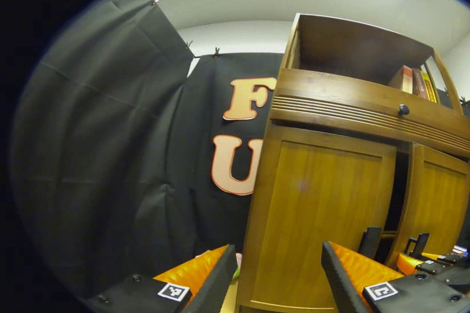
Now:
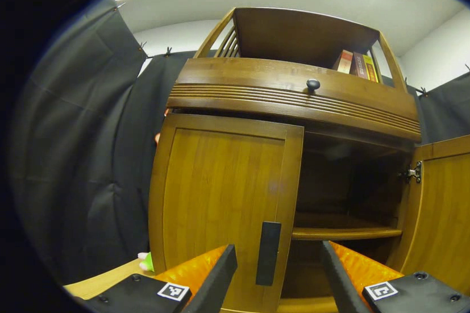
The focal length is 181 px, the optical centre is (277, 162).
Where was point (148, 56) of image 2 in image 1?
[194, 56]
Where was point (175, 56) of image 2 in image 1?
[225, 57]
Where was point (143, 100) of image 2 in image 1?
[197, 101]
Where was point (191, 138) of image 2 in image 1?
[299, 152]
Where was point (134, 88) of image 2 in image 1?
[185, 89]
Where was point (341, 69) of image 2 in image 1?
[405, 85]
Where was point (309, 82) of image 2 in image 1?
[400, 107]
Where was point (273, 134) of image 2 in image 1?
[373, 152]
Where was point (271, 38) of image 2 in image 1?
[334, 47]
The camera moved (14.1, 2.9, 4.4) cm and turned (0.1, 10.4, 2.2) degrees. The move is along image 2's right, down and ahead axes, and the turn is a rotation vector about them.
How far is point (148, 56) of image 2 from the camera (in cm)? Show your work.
In image 1: (194, 56)
Lens distortion: too large to triangulate
Depth by eye ≈ 84.3 cm
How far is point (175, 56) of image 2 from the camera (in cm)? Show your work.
In image 1: (225, 57)
Lens distortion: too large to triangulate
Depth by eye ≈ 90.8 cm
